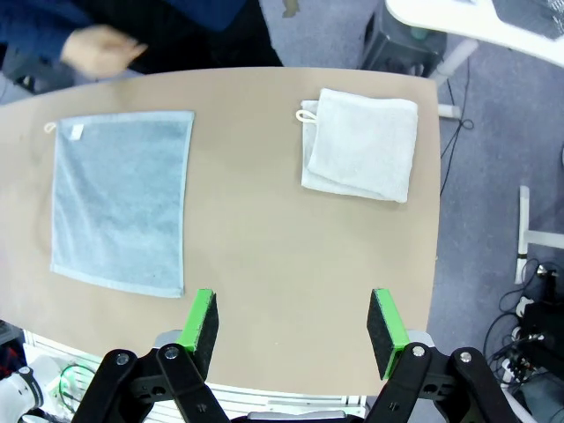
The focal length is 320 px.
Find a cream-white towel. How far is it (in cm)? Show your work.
Pixel: (361, 145)
Edge pixels: (302, 137), (413, 152)
Apparent span = √((413 - 302)² + (152 - 137)²) = 112 px
True span ≈ 18.9 cm
Depth = focal length · true span / apparent span = 320 · 18.9 / 112 = 54.0 cm
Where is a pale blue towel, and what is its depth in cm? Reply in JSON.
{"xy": [123, 198], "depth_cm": 56.3}
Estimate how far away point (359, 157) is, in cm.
49.8
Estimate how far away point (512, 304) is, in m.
1.34
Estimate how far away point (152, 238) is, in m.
0.56
